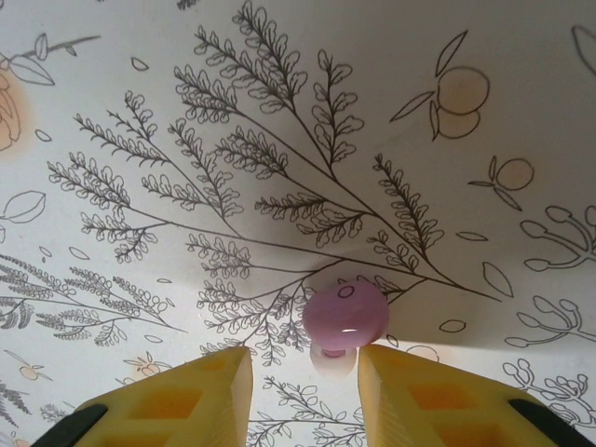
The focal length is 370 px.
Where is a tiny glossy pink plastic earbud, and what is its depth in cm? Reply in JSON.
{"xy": [346, 317], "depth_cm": 8.8}
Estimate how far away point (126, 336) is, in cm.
12.6
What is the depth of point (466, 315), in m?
0.091
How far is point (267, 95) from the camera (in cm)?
7.8
